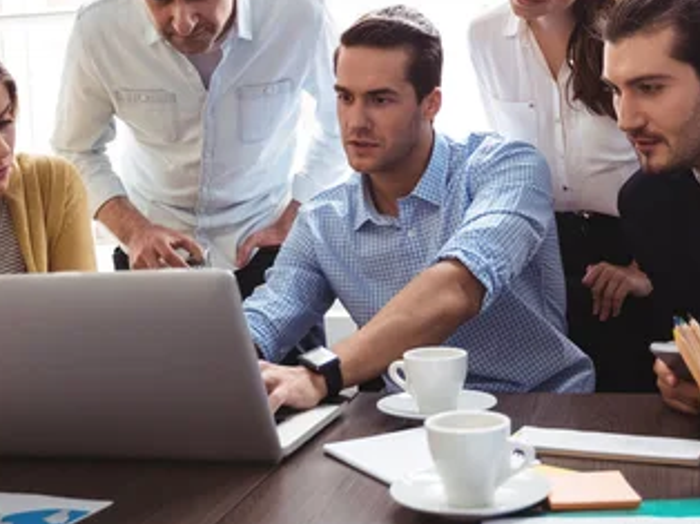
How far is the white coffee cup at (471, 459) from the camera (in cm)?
107.3
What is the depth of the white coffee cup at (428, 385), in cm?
141.4
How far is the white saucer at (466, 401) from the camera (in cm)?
145.5
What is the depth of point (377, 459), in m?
1.277
